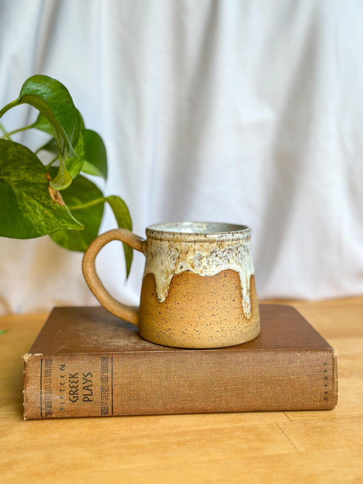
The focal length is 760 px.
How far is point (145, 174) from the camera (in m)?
0.74
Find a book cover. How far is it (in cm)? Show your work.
Location: (174, 375)
Edges: (24, 369), (334, 369)
Apparent size = 334 - 24 = 310 px
Actual size ~ 21.1 cm
Depth = focal length * actual size / apparent size = 760 * 21.1 / 310 = 51.7 cm
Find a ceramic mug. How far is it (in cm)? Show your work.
Location: (187, 284)
Edges: (84, 259), (257, 301)
Apparent size = sqrt((257 - 84)**2 + (301 - 259)**2) = 178 px
Actual size ~ 12.3 cm
Depth = focal length * actual size / apparent size = 760 * 12.3 / 178 = 52.5 cm
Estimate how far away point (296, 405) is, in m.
0.52
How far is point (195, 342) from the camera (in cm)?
51.8
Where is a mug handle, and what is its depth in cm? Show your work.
Location: (97, 282)
Edges: (109, 230), (112, 314)
Apparent size = sqrt((112 - 109)**2 + (314 - 230)**2) = 84 px
Actual size ~ 6.2 cm
Depth = focal length * actual size / apparent size = 760 * 6.2 / 84 = 56.1 cm
